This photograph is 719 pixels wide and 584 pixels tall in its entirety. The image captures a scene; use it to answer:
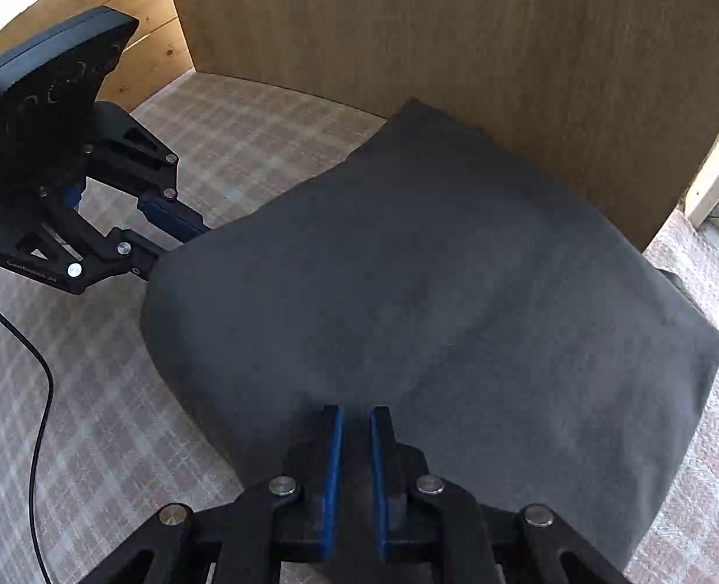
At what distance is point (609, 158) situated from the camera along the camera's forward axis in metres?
0.165

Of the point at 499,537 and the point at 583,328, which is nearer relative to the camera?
the point at 499,537

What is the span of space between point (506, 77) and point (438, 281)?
146 mm

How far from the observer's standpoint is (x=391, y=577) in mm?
94

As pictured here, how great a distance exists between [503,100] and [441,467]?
0.214 meters

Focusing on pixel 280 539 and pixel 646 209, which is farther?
pixel 646 209

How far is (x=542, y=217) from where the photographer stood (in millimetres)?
171

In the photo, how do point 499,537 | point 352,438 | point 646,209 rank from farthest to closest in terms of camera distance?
point 646,209 → point 352,438 → point 499,537

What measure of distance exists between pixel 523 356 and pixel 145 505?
0.228 meters

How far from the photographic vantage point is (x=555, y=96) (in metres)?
0.166

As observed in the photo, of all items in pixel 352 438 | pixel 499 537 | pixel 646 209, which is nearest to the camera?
pixel 499 537

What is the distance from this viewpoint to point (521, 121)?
196 mm

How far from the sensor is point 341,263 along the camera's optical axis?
16.3 centimetres

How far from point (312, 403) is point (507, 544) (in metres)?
0.086

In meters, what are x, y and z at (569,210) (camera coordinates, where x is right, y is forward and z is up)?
(0.118, 0.173, 0.048)

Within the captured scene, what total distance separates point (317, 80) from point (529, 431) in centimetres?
32.3

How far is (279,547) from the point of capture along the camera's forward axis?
59mm

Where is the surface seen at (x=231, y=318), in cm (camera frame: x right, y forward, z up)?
(-5.4, 14.4, -1.1)

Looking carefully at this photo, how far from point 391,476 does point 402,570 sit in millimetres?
50

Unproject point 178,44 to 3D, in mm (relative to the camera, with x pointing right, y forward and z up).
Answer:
(-270, 394, 383)

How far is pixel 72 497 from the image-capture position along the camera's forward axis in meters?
0.166

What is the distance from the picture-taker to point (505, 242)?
163 millimetres

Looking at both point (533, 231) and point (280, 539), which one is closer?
point (280, 539)
